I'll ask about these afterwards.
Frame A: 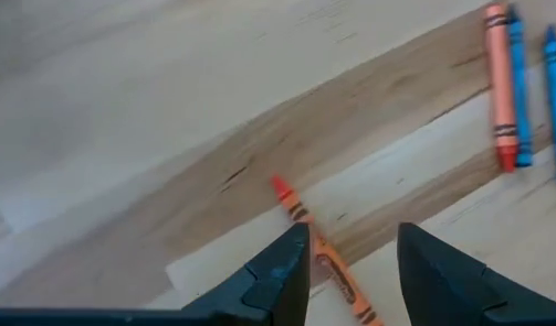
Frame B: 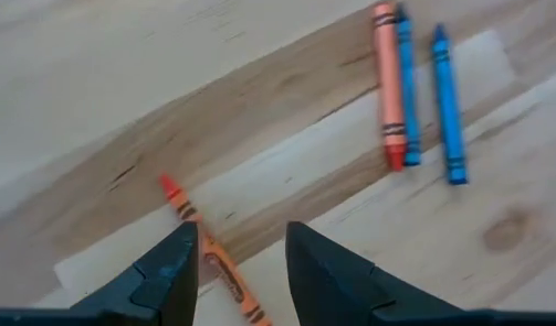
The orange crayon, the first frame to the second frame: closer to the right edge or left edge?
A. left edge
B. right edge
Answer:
A
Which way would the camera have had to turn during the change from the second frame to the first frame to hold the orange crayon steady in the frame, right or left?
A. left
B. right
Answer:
B
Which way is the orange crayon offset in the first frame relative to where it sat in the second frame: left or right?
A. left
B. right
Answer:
B
